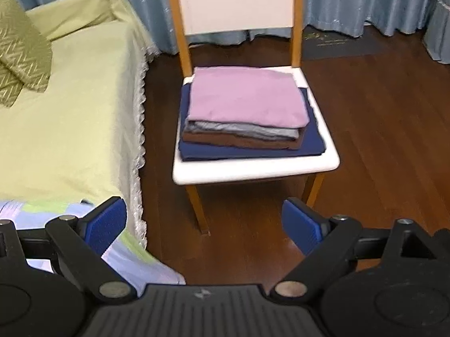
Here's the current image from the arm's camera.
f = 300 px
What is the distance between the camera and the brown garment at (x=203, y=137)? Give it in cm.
The depth is 65.7 centimeters.

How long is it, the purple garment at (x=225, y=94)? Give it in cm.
I'd say 26.1 centimeters.

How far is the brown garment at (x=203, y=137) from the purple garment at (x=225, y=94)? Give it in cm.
Roughly 10.9 centimeters in a straight line.

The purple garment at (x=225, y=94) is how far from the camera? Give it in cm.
I'd estimate 66.8 centimeters.

